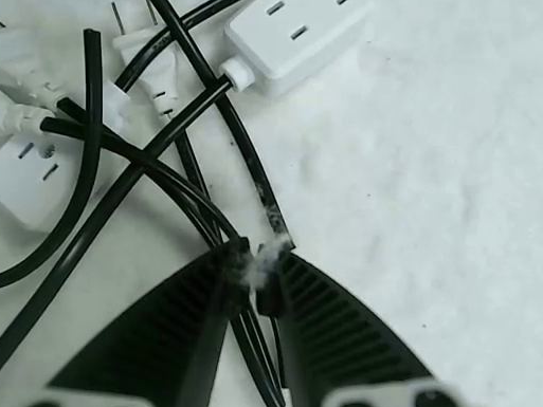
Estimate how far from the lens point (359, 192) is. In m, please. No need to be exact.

roughly 0.18 m

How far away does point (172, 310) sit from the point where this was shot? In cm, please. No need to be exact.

roughly 11 cm

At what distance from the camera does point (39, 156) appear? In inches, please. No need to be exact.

roughly 6 in

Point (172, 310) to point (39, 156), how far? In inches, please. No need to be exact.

roughly 4 in

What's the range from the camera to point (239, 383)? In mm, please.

roughly 171 mm

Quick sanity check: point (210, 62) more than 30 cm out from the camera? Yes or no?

no

